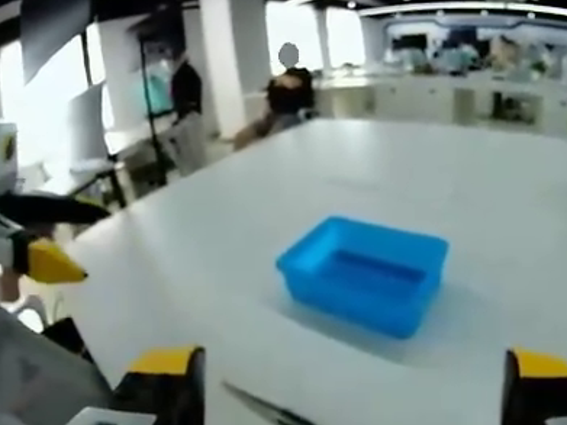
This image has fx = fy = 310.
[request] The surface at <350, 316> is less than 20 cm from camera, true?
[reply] No.
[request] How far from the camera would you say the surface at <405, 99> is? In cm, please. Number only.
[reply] 236.1
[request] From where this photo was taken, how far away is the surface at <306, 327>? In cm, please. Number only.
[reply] 32.2
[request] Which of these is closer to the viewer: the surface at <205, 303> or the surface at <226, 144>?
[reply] surface at <205, 303>
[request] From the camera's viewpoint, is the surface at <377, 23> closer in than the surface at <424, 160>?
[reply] No.
